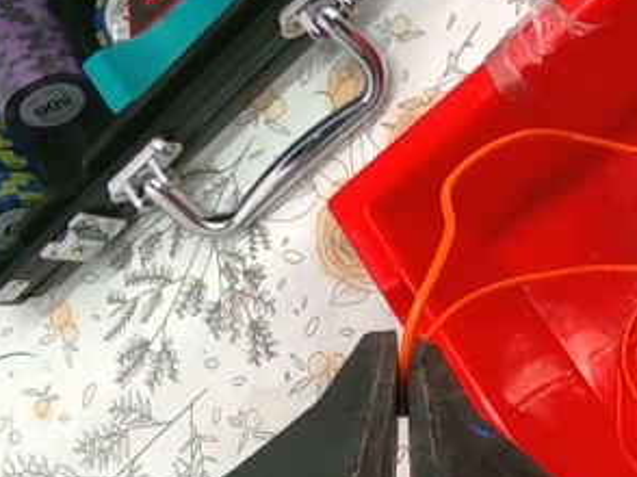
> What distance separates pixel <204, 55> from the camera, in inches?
approx. 12.1 in
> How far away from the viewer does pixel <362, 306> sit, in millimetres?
approx. 309 mm
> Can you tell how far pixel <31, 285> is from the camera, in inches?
approx. 14.6 in
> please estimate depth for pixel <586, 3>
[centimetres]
approx. 19.3 cm
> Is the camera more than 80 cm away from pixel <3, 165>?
no
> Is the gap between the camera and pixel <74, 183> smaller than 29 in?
yes
